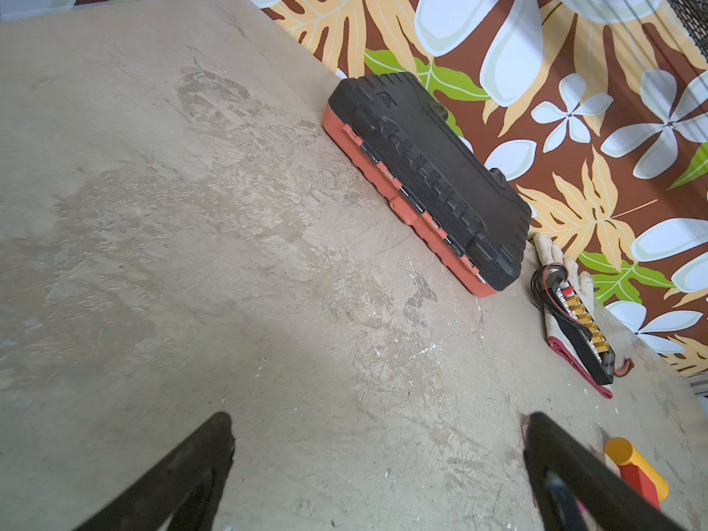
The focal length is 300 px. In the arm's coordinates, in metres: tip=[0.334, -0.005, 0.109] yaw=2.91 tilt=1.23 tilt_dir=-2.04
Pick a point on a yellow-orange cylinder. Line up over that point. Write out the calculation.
Yellow-orange cylinder: at (624, 454)
Going straight down, the gripper lands at: (273, 471)
Gap right in the picture ≈ 0.371 m
Gap up in the picture ≈ 0.031 m
Picture right, in the arm's axes = (cos(yaw), sin(yaw)) = (cos(2.91), sin(2.91)) = (-0.973, 0.230)
Picture up, in the arm's axes = (-sin(yaw), cos(yaw)) = (-0.230, -0.973)
Move = gap right × picture right + gap up × picture up = 0.371 × (-0.973, 0.230) + 0.031 × (-0.230, -0.973) = (-0.368, 0.055) m
Target = tip + move = (0.334, -0.005) + (-0.368, 0.055) = (-0.034, 0.050) m
Distance to move = √((-0.368)² + 0.055²) = 0.372 m
Lined up before moving (within 0.02 m)? 0.372 ≥ 0.02, so no
